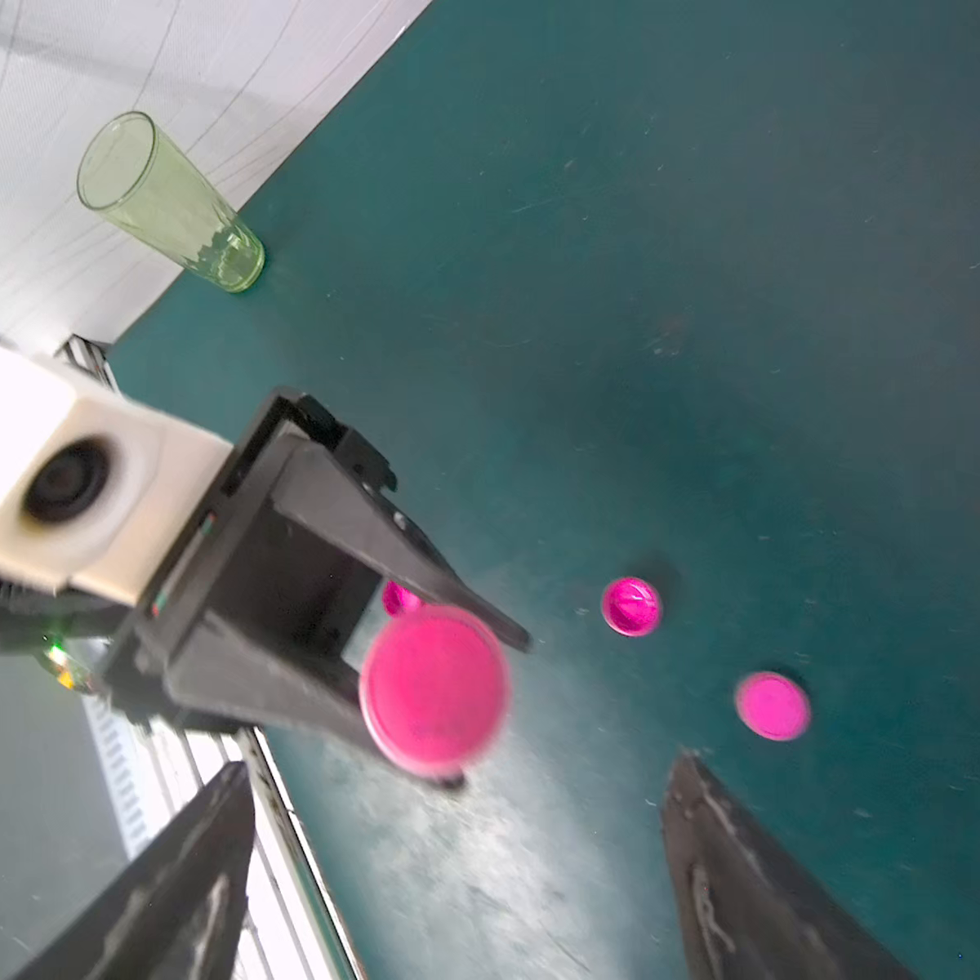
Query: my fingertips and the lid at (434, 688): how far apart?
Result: 0.024 m.
